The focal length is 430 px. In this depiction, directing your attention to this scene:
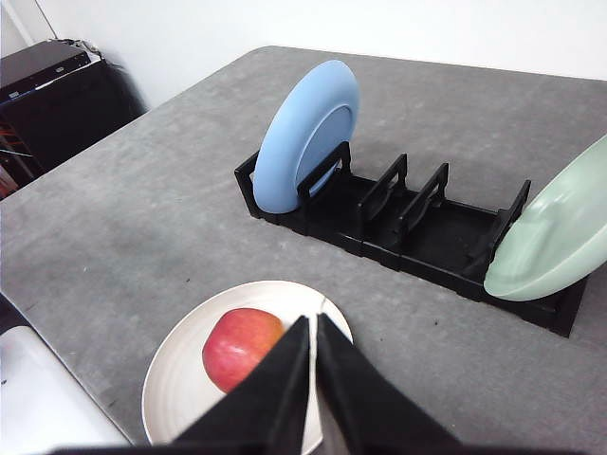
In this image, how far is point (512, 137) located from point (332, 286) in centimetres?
35.0

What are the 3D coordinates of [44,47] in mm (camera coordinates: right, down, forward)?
(-1064, -710, 1708)

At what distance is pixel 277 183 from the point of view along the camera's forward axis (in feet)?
1.551

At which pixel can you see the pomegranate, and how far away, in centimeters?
(239, 348), 37.3 centimeters

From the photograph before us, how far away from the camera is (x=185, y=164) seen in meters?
0.742

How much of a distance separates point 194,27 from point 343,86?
92.9 centimetres

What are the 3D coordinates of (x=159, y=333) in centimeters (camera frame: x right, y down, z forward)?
(-17.0, 12.0, 48.2)

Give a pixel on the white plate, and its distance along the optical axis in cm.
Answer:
[175, 389], 41.3 cm

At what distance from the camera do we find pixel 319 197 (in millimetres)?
560

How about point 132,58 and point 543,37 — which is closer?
point 543,37

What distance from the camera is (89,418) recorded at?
0.423m

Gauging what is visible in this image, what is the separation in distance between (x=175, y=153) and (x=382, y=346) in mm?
541

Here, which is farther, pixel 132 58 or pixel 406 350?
pixel 132 58

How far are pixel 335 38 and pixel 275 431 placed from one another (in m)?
0.985

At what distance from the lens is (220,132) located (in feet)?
2.636

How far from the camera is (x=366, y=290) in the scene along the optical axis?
1.534 feet

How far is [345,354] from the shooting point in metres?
0.098

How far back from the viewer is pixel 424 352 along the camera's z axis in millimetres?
402
